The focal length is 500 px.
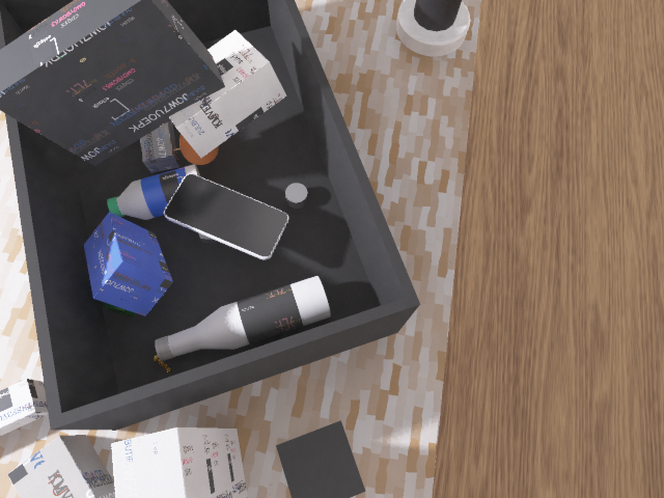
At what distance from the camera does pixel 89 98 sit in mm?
571

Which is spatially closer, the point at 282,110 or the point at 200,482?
the point at 200,482

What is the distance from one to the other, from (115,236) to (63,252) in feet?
0.264

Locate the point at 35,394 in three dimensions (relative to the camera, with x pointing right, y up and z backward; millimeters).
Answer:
(-383, -188, -639)

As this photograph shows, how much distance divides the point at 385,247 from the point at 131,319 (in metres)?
0.384

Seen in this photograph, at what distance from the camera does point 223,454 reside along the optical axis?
53.4cm

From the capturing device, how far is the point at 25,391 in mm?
630

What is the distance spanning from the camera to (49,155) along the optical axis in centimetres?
68.7

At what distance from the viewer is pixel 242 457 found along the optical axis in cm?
64.5

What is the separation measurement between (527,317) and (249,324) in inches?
41.80

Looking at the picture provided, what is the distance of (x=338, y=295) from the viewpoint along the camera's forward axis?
2.362 feet

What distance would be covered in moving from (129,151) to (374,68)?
0.435m

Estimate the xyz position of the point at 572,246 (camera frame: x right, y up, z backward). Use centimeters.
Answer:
(74.4, 0.8, -153.3)

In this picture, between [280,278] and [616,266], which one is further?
[616,266]

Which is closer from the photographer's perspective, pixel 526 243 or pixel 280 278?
pixel 280 278

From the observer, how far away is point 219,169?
0.786m

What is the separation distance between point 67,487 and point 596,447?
129.8cm

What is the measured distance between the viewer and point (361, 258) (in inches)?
28.78

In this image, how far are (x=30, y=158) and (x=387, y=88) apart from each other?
551 millimetres

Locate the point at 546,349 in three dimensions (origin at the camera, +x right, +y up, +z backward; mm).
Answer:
(615, -288, -1422)

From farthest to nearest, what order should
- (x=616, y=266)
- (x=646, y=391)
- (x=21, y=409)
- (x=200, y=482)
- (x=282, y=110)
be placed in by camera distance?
1. (x=616, y=266)
2. (x=646, y=391)
3. (x=282, y=110)
4. (x=21, y=409)
5. (x=200, y=482)

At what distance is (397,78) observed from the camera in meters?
0.859

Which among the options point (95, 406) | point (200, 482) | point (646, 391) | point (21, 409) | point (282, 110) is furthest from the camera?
point (646, 391)
